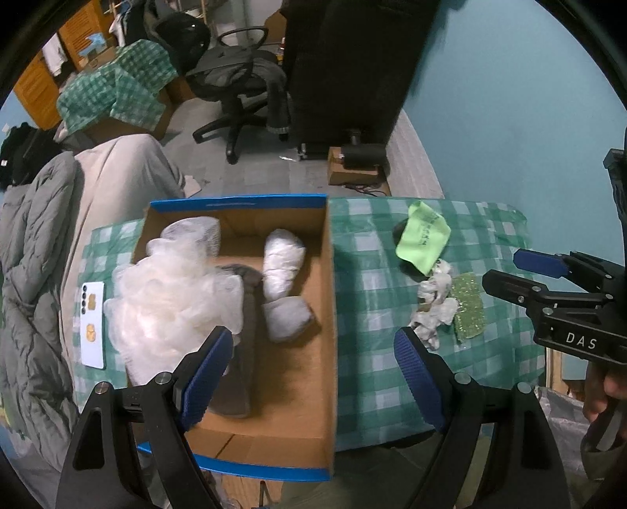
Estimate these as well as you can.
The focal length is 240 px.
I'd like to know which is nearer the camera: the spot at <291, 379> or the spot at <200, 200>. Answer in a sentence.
Weighing the spot at <291, 379> against the spot at <200, 200> for camera distance, the nearer is the spot at <200, 200>.

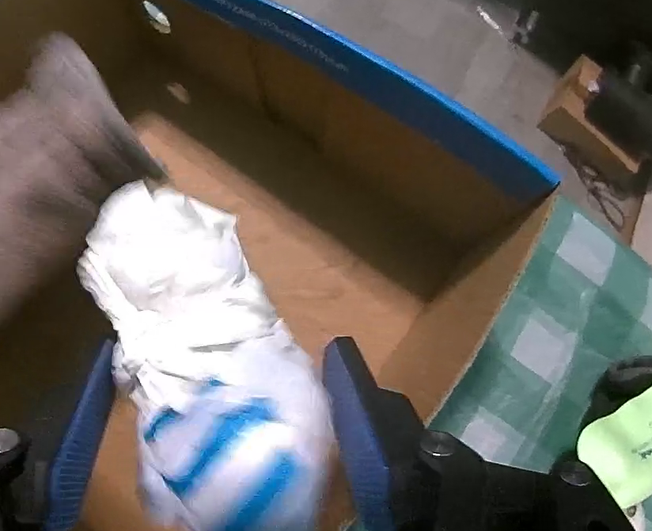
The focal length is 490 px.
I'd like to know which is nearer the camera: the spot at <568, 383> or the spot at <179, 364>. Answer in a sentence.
Weighing the spot at <568, 383> against the spot at <179, 364> for camera distance, the nearer is the spot at <179, 364>.

